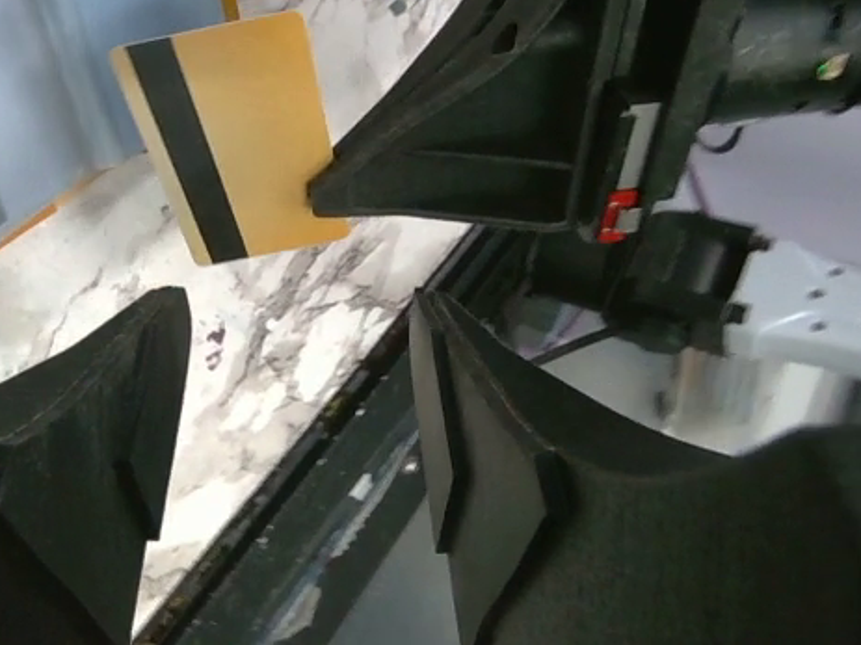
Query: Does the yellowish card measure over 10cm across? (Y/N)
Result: N
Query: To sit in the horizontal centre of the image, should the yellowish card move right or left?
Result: Right
